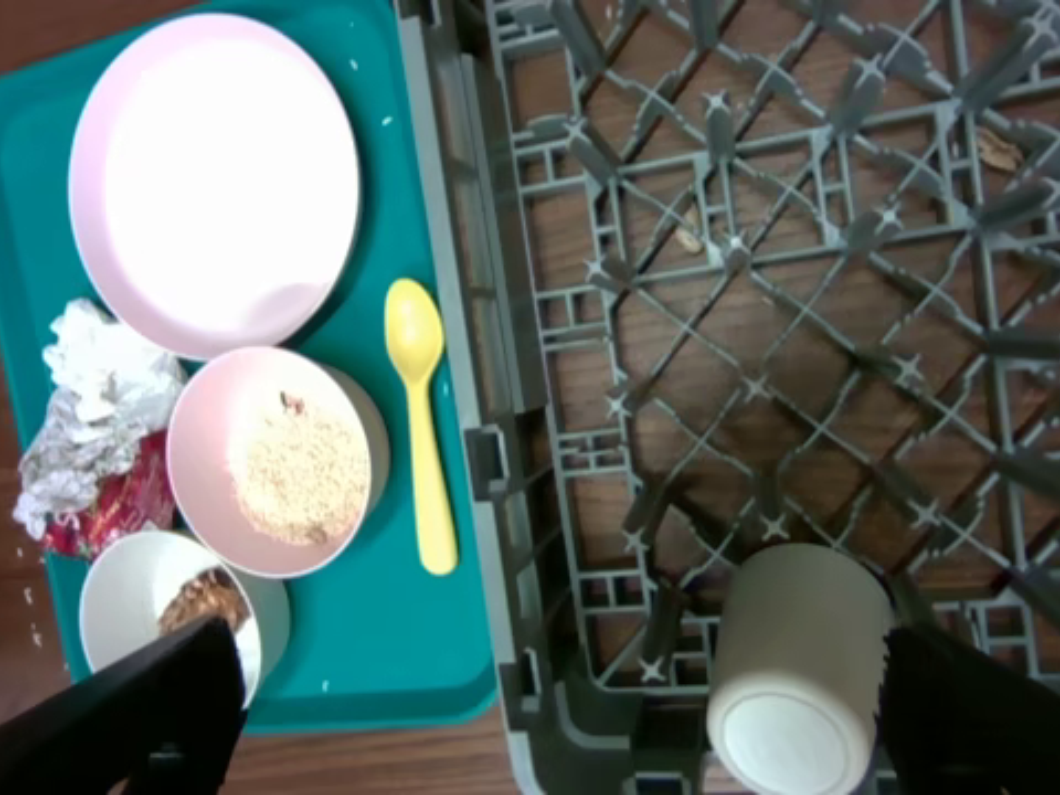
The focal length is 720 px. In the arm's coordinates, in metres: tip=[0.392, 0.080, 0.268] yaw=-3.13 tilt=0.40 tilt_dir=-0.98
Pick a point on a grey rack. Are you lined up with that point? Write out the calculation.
Grey rack: at (857, 294)
Where the gripper would land: (681, 414)
Gap right in the image ≈ 0.079 m
Gap up in the image ≈ 0.059 m
Image right, in the arm's axes = (cos(yaw), sin(yaw)) = (cos(-3.13), sin(-3.13)) = (-1.000, -0.012)
Image up, in the arm's axes = (-sin(yaw), cos(yaw)) = (0.012, -1.000)
Move = gap right × image right + gap up × image up = 0.079 × (-1.000, -0.012) + 0.059 × (0.012, -1.000) = (-0.078, -0.060) m
Target = tip + move = (0.392, 0.080) + (-0.078, -0.060) = (0.314, 0.020) m
Length of the move = √((-0.078)² + (-0.060)²) = 0.098 m
Lined up (within 0.02 m)? 0.098 ≥ 0.02, so no
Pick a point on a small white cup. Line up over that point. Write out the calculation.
Small white cup: at (155, 559)
Where the gripper would land: (681, 414)
Gap right in the image ≈ -0.298 m
Gap up in the image ≈ -0.096 m
Image right, in the arm's axes = (cos(yaw), sin(yaw)) = (cos(-3.13), sin(-3.13)) = (-1.000, -0.012)
Image up, in the arm's axes = (-sin(yaw), cos(yaw)) = (0.012, -1.000)
Move = gap right × image right + gap up × image up = -0.298 × (-1.000, -0.012) + (-0.096) × (0.012, -1.000) = (0.297, 0.100) m
Target = tip + move = (0.392, 0.080) + (0.297, 0.100) = (0.689, 0.180) m
Length of the move = √(0.297² + 0.100²) = 0.313 m
Lined up before moving (within 0.02 m)? 0.313 ≥ 0.02, so no
